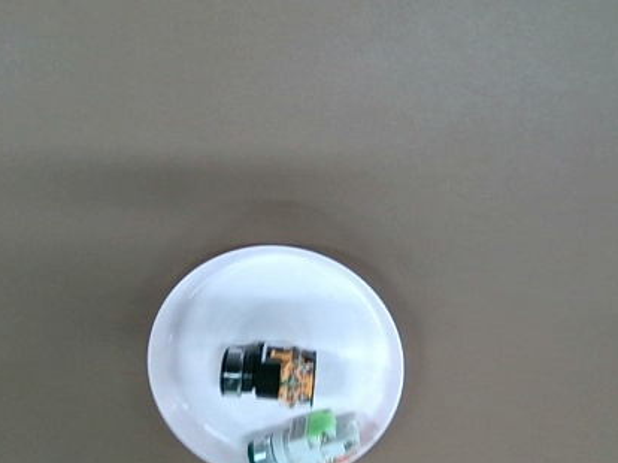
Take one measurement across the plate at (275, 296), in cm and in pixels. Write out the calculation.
True size ≈ 18.4 cm
Edges: (148, 363), (403, 363)
Size in the image = 403 - 148 = 255 px
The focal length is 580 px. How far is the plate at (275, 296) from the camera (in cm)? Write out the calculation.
Depth = focal length × true size / size in the image = 580 × 18.4 / 255 = 41.9 cm
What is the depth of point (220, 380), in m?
0.401
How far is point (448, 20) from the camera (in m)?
0.370
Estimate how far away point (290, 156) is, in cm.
39.3
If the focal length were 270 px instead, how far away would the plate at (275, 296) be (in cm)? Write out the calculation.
Depth = focal length × true size / size in the image = 270 × 18.4 / 255 = 19.5 cm
